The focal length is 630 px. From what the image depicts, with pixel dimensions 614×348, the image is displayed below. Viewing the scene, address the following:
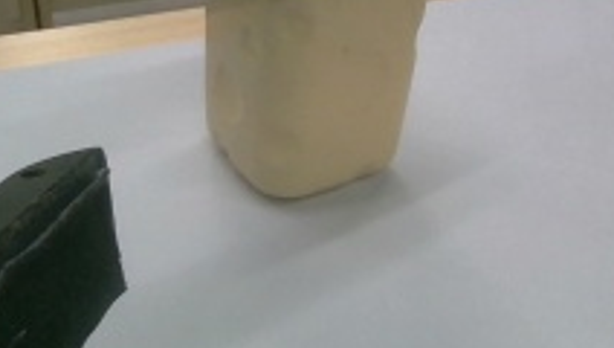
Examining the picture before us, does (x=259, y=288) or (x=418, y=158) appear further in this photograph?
(x=418, y=158)

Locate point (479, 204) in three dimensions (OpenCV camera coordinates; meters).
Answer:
(0.087, 0.015, 0.312)

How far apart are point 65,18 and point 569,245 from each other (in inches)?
55.87

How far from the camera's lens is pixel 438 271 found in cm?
27.2

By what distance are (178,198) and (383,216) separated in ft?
0.316

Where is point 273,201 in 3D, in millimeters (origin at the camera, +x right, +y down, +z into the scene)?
(-15, 13, 300)

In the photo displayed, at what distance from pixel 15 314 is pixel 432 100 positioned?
34.9 cm

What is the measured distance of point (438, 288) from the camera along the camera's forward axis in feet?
0.863

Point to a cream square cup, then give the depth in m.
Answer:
(311,56), 0.249 m

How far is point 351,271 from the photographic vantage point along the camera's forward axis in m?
0.267

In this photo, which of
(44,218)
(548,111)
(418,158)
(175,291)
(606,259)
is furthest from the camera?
(548,111)

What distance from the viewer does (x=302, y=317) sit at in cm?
24.5

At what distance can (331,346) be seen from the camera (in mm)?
235

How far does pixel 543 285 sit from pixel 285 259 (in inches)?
4.39

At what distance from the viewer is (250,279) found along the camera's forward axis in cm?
25.9

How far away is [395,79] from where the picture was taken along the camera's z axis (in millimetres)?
284

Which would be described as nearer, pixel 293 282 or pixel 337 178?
pixel 293 282

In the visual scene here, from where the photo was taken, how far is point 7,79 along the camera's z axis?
370mm
